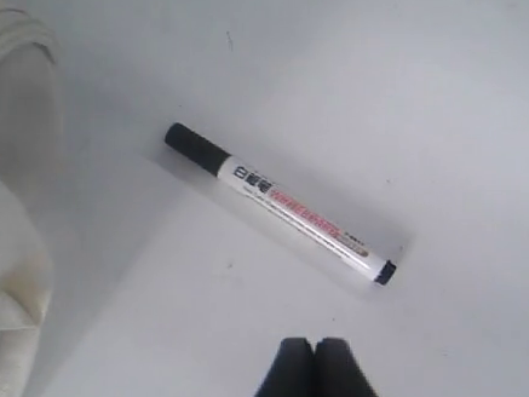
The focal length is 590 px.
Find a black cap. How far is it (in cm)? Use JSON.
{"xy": [190, 144], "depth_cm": 31.0}
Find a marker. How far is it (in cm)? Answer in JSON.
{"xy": [249, 183], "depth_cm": 30.5}
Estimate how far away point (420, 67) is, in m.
0.383
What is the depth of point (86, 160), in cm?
31.9
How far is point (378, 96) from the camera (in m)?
0.367
